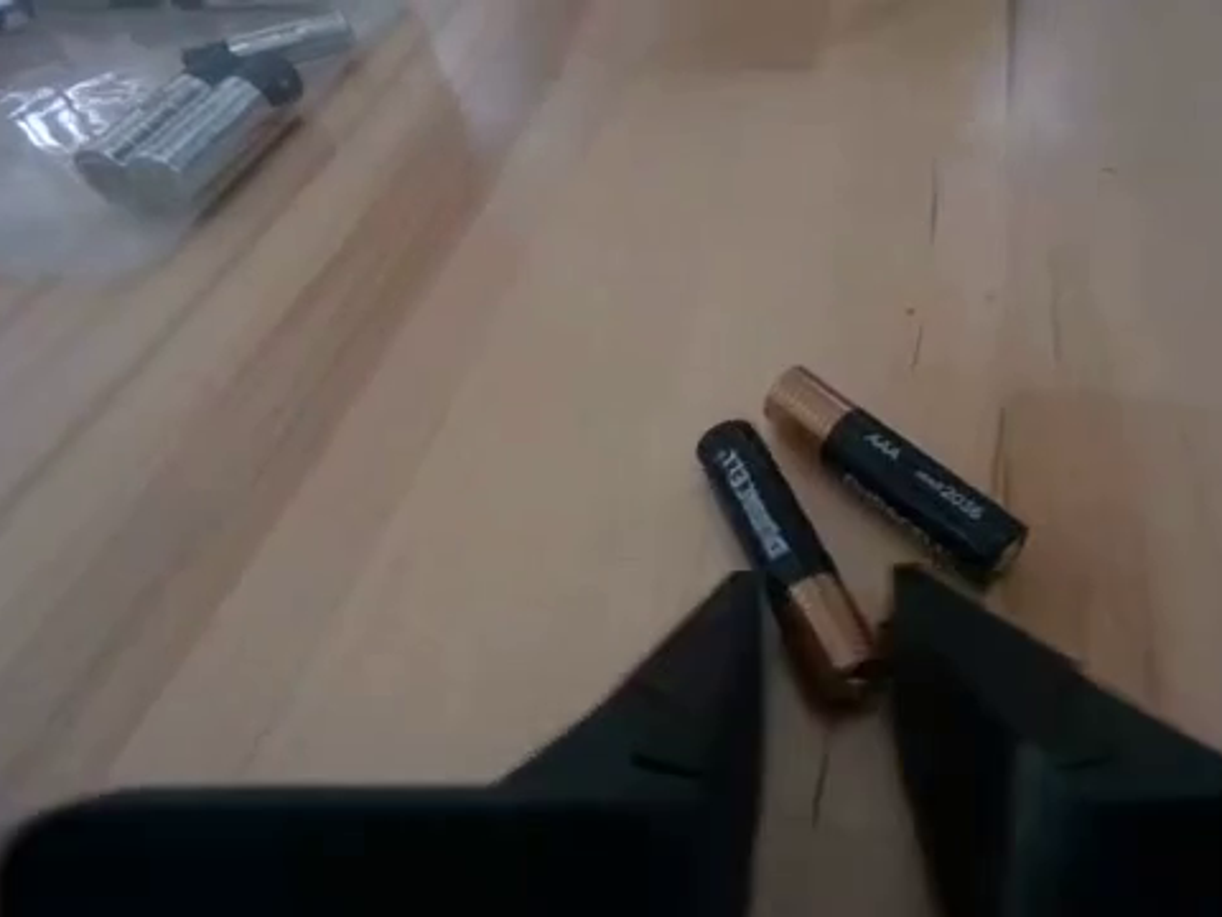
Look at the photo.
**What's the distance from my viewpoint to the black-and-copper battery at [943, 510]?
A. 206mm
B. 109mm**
B

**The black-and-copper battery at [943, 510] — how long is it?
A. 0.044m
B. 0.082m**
A

